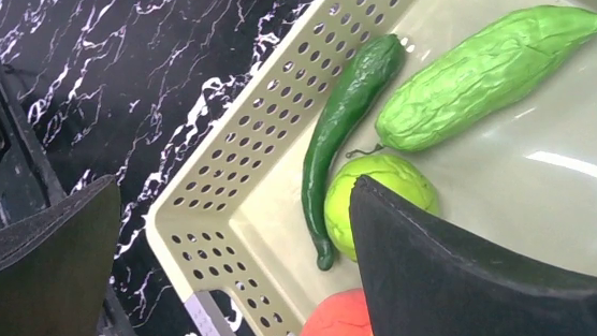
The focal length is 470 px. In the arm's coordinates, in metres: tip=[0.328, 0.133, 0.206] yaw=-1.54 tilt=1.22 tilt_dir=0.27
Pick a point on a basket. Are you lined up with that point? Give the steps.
Basket: at (258, 172)
Spot straight below the gripper: (396, 217)
Error right in the picture ≈ -0.097 m
Error up in the picture ≈ 0.038 m
Picture right, in the arm's axes = (cos(yaw), sin(yaw)) = (cos(-1.54), sin(-1.54)) = (0.031, -1.000)
Picture up, in the arm's axes = (-sin(yaw), cos(yaw)) = (1.000, 0.031)
Move = error right · picture right + error up · picture up = -0.097 · (0.031, -1.000) + 0.038 · (1.000, 0.031) = (0.035, 0.098) m
Target = tip + move = (0.328, 0.133) + (0.035, 0.098) = (0.363, 0.231) m
Distance to move = √(0.035² + 0.098²) = 0.104 m
Lined up (within 0.02 m)? 0.104 ≥ 0.02, so no
